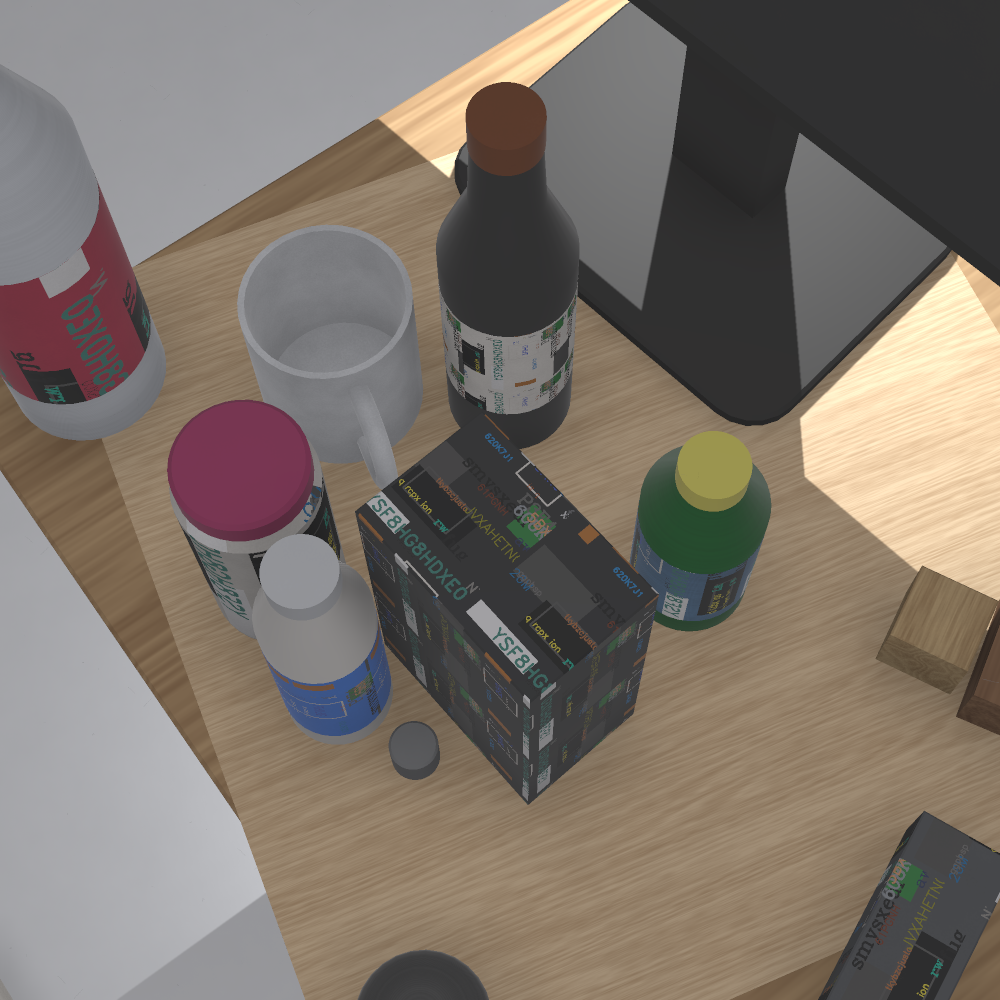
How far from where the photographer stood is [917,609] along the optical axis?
77.6 cm

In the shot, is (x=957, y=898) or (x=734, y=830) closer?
(x=957, y=898)

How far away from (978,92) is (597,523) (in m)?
0.269

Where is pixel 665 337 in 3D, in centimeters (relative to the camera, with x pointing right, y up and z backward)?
(8.1, 7.9, -86.0)

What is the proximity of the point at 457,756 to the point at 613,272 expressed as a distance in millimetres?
255

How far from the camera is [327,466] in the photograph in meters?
0.846

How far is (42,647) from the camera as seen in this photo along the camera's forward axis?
65.45 inches

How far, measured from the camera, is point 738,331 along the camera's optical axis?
2.825 ft

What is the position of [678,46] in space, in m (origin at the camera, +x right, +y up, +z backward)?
(0.094, 0.239, -0.927)

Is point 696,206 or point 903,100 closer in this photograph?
point 903,100

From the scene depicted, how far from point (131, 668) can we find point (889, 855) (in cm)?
102.3

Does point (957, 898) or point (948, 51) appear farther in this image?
point (957, 898)

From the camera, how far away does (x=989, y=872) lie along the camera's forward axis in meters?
0.729

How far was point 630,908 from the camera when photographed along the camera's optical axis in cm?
76.3

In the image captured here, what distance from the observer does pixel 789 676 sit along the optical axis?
803 mm

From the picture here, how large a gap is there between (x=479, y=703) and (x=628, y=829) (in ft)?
0.361

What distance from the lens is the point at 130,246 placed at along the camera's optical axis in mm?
1832
